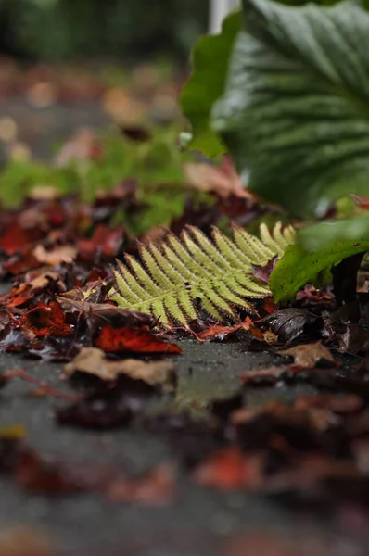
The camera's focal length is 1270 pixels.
Question: distance camera the brown fallen leaf at (121, 367)
Report lengths in centimeters.
Answer: About 74.6 centimetres.

Question: Tell me how far into the scene the red fallen leaf at (133, 341) sits, measured from the camera. Report lengths in centimeters.
Answer: About 78.7 centimetres.

Question: How far does the camera sit from the spot at (329, 71)? Report lengths in centimeters.
Answer: About 76.4 centimetres.

Question: Find the distance between the large green leaf at (208, 84) and the camera. Report lengths in centimeters.
Answer: About 85.3 centimetres.

Question: What depth does the camera see the fern leaflet at? Report lengths in centimeters.
Answer: About 89.4 centimetres.

